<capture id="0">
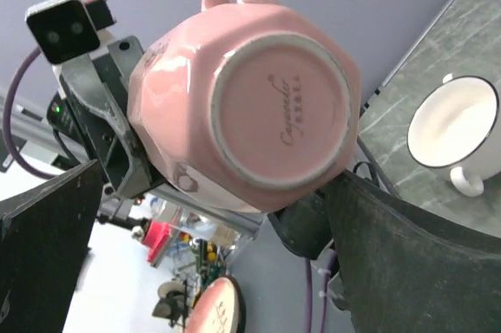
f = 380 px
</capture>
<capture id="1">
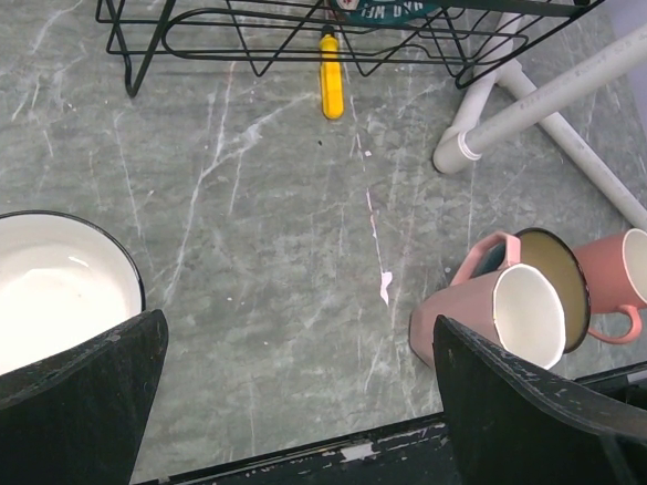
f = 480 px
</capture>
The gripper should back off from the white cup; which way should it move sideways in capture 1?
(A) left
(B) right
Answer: (B) right
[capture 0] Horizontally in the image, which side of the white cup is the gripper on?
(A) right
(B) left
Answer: (B) left
